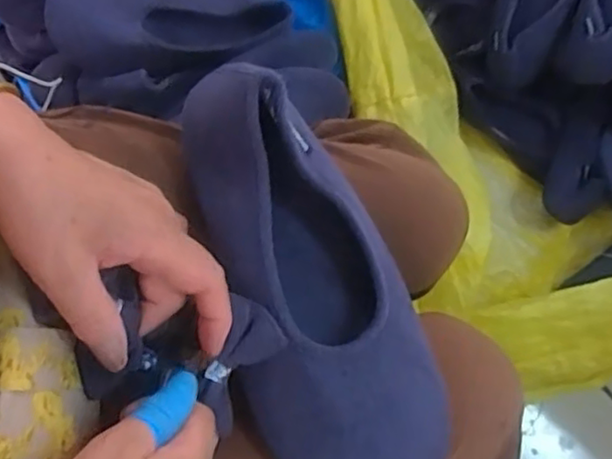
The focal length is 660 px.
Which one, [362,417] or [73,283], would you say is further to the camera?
[362,417]

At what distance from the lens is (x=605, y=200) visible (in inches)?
36.86

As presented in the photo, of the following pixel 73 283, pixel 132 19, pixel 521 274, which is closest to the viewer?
pixel 73 283

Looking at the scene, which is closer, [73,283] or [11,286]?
[73,283]

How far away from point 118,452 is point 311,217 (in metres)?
0.176

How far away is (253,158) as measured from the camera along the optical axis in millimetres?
353

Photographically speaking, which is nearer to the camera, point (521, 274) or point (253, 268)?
point (253, 268)

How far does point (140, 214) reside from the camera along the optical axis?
0.304 metres

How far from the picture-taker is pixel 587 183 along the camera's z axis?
3.003ft

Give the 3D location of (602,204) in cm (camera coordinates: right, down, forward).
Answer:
(39.7, -3.7, 93.7)

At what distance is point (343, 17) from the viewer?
30.11 inches

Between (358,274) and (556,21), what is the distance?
0.653 metres

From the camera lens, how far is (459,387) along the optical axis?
421 mm

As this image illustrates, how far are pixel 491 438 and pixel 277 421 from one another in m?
0.134

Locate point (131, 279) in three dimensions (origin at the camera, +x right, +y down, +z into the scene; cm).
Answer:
(-8.9, 2.5, 32.8)

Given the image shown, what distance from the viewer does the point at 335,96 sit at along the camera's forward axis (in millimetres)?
667

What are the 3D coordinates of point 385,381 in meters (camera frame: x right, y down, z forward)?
(0.040, 0.079, 0.354)

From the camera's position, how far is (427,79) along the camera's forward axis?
0.897m

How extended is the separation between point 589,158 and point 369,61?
35.8cm

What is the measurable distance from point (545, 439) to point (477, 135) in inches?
16.10

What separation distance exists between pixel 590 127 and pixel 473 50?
0.190m

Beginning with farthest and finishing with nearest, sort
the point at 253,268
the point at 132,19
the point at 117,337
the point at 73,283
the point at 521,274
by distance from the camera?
the point at 521,274
the point at 132,19
the point at 253,268
the point at 117,337
the point at 73,283

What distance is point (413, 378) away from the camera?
1.188 feet
